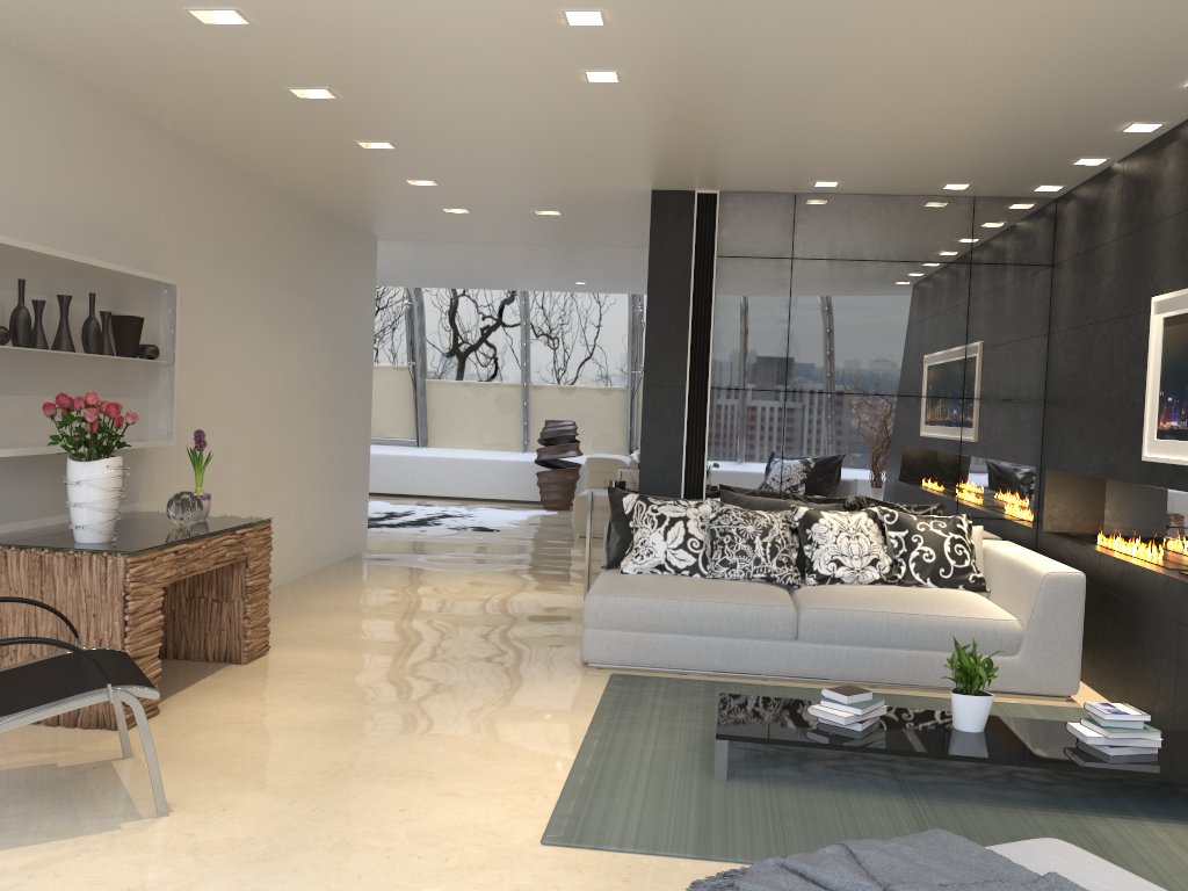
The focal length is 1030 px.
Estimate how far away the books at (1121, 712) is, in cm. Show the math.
Edge pixels: (1085, 708), (1149, 714)
Real span: about 25.4 cm
Span in the image = sqrt((1149 - 1085)^2 + (714 - 708)^2) = 64 px
Depth = focal length * real span / span in the image = 1030 * 25.4 / 64 = 408.8 cm
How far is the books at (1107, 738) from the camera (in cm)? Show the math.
Edge pixels: (1066, 728), (1162, 741)
Real span: about 37.9 cm
Span in the image = sqrt((1162 - 1066)^2 + (741 - 728)^2) = 97 px
Depth = focal length * real span / span in the image = 1030 * 37.9 / 97 = 402.4 cm
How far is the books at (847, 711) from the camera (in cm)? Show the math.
Edge pixels: (807, 710), (886, 709)
Real span: about 32.3 cm
Span in the image = sqrt((886 - 807)^2 + (710 - 709)^2) = 79 px
Depth = focal length * real span / span in the image = 1030 * 32.3 / 79 = 421.1 cm
